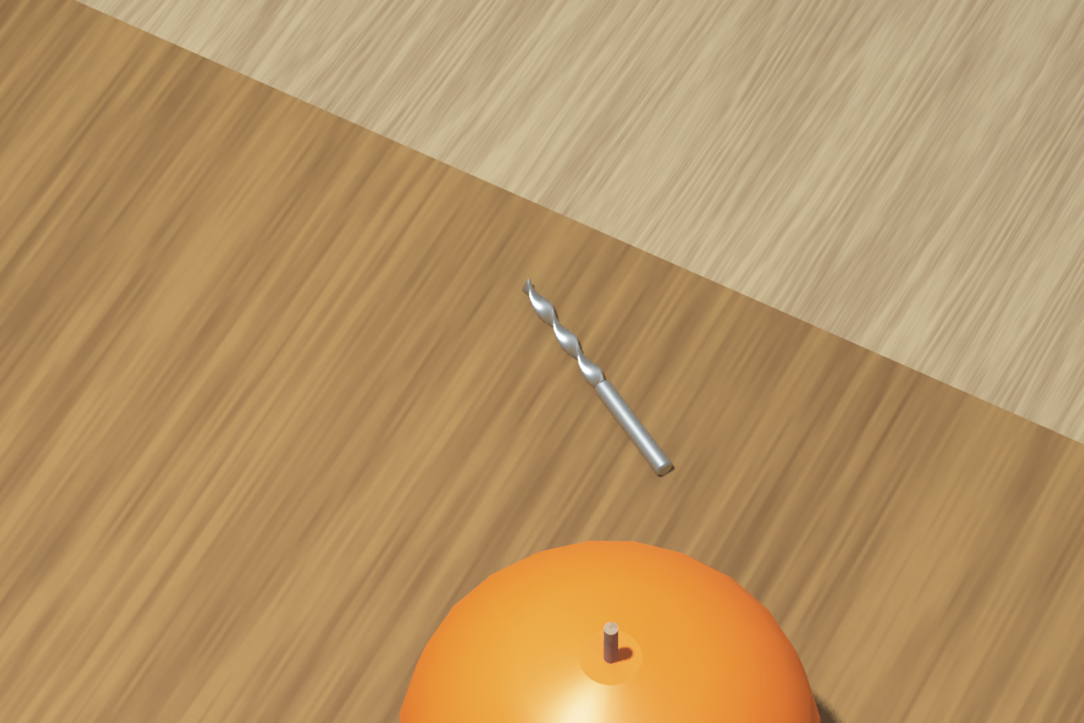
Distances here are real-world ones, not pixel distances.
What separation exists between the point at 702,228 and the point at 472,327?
0.176ft

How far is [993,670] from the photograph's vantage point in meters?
0.721

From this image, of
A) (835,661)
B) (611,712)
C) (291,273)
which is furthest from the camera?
(291,273)

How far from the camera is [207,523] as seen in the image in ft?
2.431

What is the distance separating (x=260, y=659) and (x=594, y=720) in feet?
0.349

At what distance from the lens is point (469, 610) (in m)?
0.663

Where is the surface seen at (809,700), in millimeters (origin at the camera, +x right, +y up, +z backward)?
(47, -60, -663)

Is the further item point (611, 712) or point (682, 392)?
point (682, 392)

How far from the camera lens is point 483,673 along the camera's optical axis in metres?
0.649

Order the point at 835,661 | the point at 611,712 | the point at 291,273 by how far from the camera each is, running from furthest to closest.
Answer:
1. the point at 291,273
2. the point at 835,661
3. the point at 611,712

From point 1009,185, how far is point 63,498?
0.207 metres

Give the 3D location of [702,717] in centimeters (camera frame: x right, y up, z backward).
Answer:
(2.8, -6.1, -64.1)

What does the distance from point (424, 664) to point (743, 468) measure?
0.107 m

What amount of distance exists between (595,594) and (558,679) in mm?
18

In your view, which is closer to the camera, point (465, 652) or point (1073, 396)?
point (465, 652)

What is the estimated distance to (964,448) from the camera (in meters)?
0.749

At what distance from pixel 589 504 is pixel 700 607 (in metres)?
0.092

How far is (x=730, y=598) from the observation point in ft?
2.169

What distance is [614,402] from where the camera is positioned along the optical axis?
2.465 feet

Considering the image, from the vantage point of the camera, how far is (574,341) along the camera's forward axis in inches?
29.92

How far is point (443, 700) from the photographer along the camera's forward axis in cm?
65.2

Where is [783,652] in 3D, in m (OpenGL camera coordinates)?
(0.043, -0.051, -0.662)

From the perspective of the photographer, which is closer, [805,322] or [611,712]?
[611,712]
